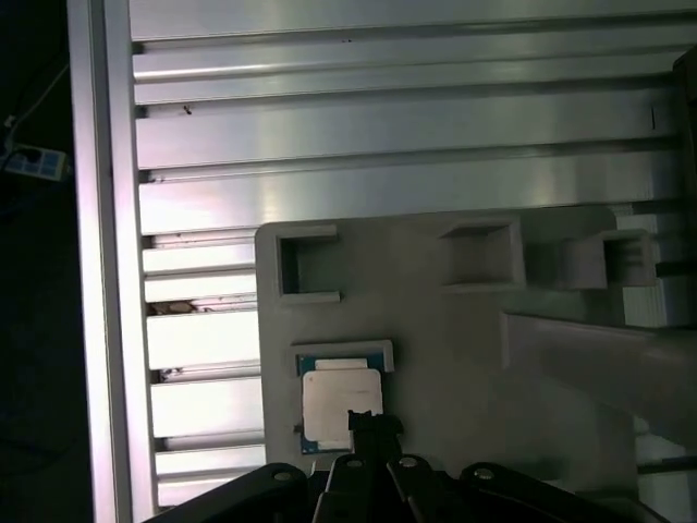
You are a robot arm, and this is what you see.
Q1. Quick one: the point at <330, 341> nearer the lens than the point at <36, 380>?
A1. Yes.

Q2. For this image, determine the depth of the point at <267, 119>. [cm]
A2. 26.0 cm.

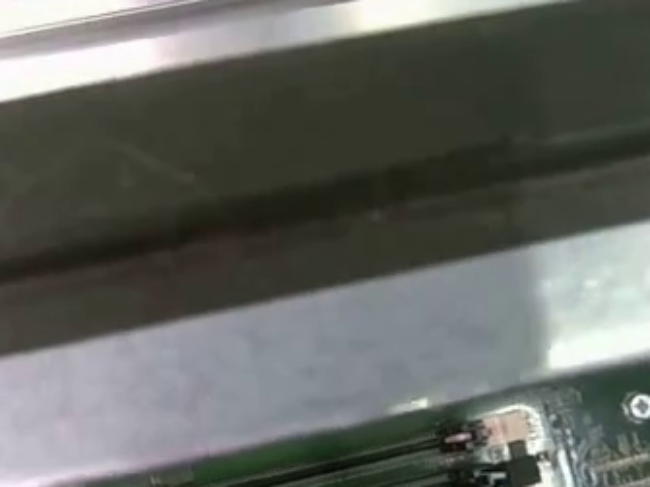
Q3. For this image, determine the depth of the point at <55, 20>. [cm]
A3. 23.0 cm.

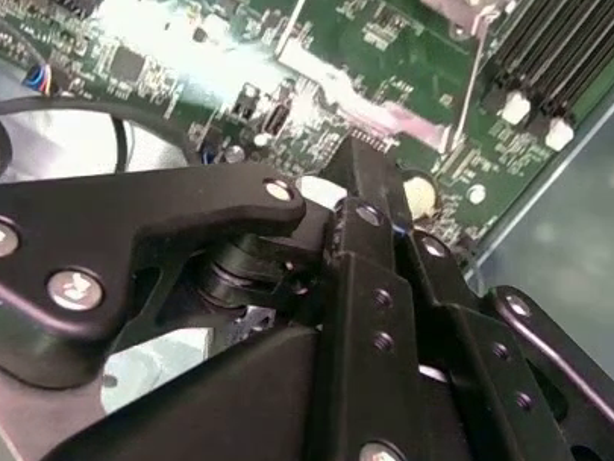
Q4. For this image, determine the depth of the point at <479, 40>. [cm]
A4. 21.8 cm.

